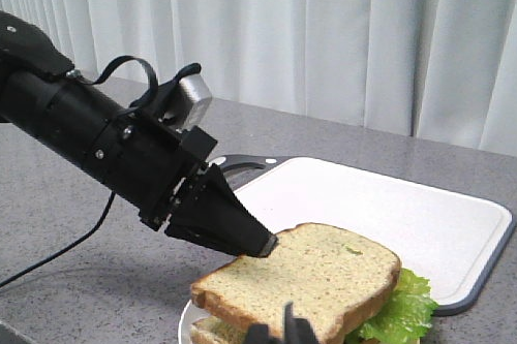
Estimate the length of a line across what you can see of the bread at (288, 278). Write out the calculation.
Physical size: about 12.1 cm
Edges: (230, 263), (382, 304)
Apparent size = sqrt((382 - 230)^2 + (304 - 263)^2) = 157 px
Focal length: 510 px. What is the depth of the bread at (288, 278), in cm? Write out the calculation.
Depth = focal length * physical size / apparent size = 510 * 12.1 / 157 = 39.3 cm
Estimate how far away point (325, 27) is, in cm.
82.6
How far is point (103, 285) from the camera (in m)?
0.47
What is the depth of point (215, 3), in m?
0.93
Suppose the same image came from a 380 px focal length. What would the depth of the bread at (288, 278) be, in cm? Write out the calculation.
Depth = focal length * physical size / apparent size = 380 * 12.1 / 157 = 29.3 cm
